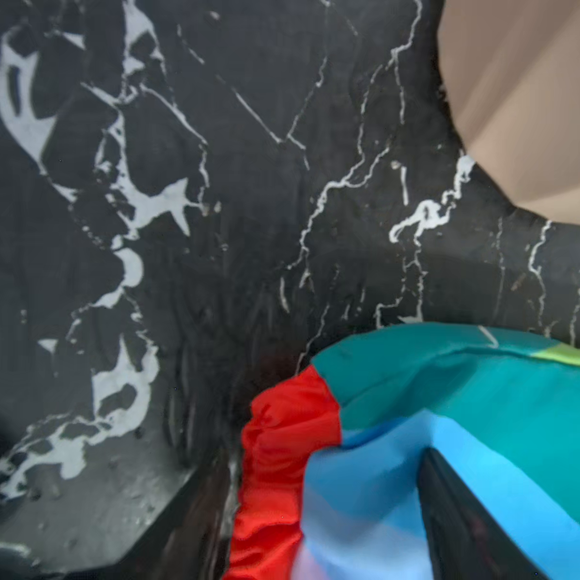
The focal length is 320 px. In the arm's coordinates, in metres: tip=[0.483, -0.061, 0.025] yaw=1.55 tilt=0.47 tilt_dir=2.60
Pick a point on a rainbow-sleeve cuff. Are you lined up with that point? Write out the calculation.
Rainbow-sleeve cuff: at (280, 452)
Spot straight below the gripper: (320, 444)
Gap right in the picture ≈ -0.015 m
Gap up in the picture ≈ 0.012 m (measured parallel to the ground, though from here the point appears below the landing spot)
Picture right, in the arm's axes = (cos(yaw), sin(yaw)) = (cos(1.55), sin(1.55)) = (0.021, 1.000)
Picture up, in the arm's axes = (-sin(yaw), cos(yaw)) = (-1.000, 0.021)
Move = gap right · picture right + gap up · picture up = -0.015 · (0.021, 1.000) + 0.012 · (-1.000, 0.021) = (-0.012, -0.015) m
Target = tip + move = (0.483, -0.061) + (-0.012, -0.015) = (0.471, -0.076) m
Length of the move = √((-0.012)² + (-0.015)²) = 0.019 m
Lined up (within 0.02 m)? 0.019 < 0.02, so yes
